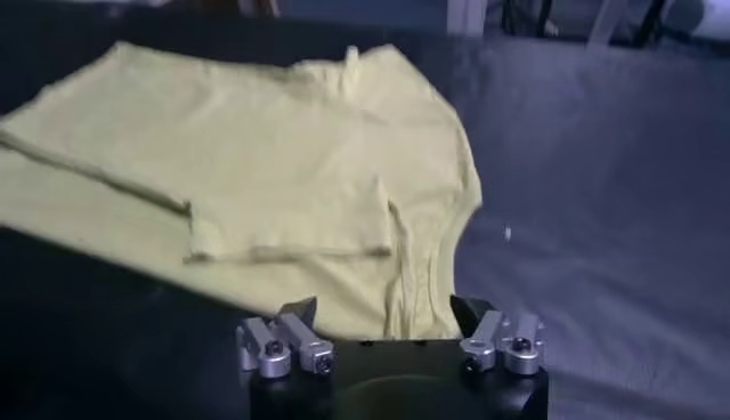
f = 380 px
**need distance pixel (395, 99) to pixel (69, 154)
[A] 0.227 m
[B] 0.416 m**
[B]

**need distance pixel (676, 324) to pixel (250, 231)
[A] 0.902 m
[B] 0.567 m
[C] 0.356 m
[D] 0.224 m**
[C]

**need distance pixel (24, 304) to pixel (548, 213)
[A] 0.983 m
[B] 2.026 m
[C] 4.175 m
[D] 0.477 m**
[D]

